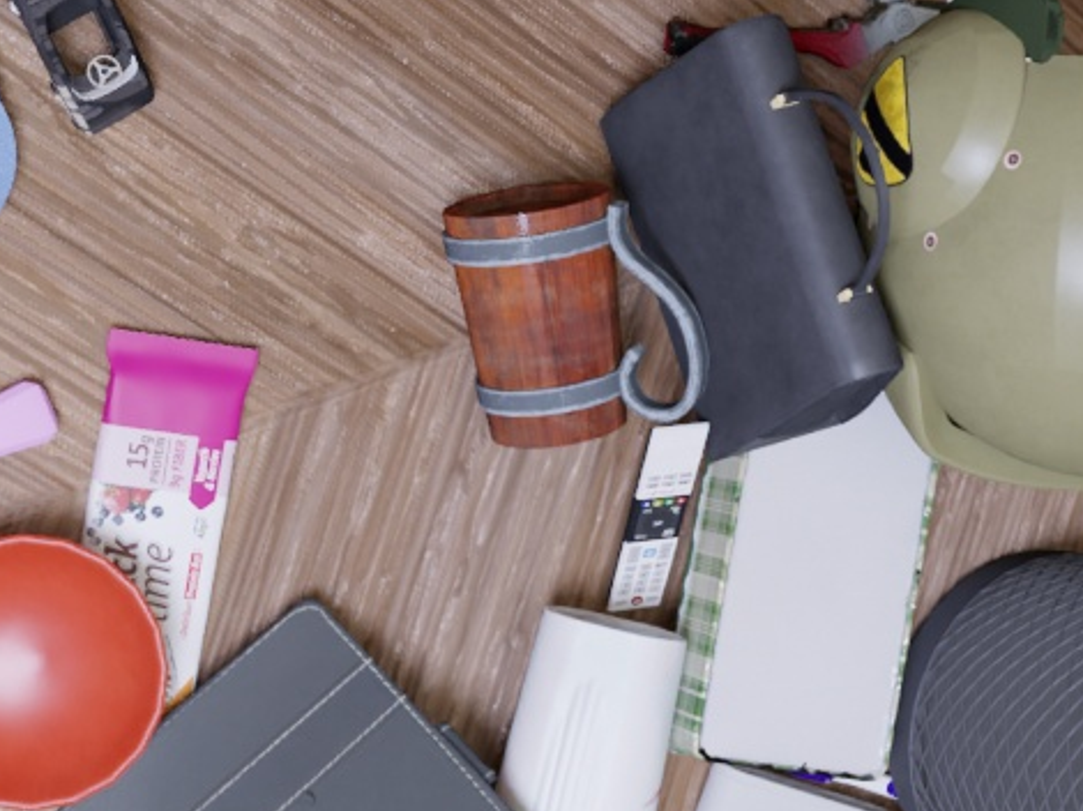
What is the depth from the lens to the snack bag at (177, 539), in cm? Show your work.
Edge pixels: (234, 343), (167, 700)
Physical size parallel to the image plane: about 16.7 cm
Apparent size = sqrt((234 - 167)^2 + (700 - 343)^2) = 363 px
Focal length: about 2110 px
Depth = focal length * physical size / apparent size = 2110 * 16.7 / 363 = 97.1 cm
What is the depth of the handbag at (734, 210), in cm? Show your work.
Edge pixels: (700, 41), (835, 426)
Physical size parallel to the image plane: about 18.1 cm
Apparent size = sqrt((835 - 700)^2 + (426 - 41)^2) = 408 px
Depth = focal length * physical size / apparent size = 2110 * 18.1 / 408 = 93.6 cm
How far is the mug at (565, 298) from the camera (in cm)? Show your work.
Edge pixels: (538, 184), (596, 439)
Physical size parallel to the image plane: about 12.2 cm
Apparent size = sqrt((596 - 538)^2 + (439 - 184)^2) = 262 px
Depth = focal length * physical size / apparent size = 2110 * 12.2 / 262 = 98.3 cm
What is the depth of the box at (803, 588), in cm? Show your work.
Edge pixels: (882, 396), (823, 775)
Physical size parallel to the image plane: about 19.2 cm
Apparent size = sqrt((882 - 823)^2 + (775 - 396)^2) = 384 px
Depth = focal length * physical size / apparent size = 2110 * 19.2 / 384 = 105.5 cm
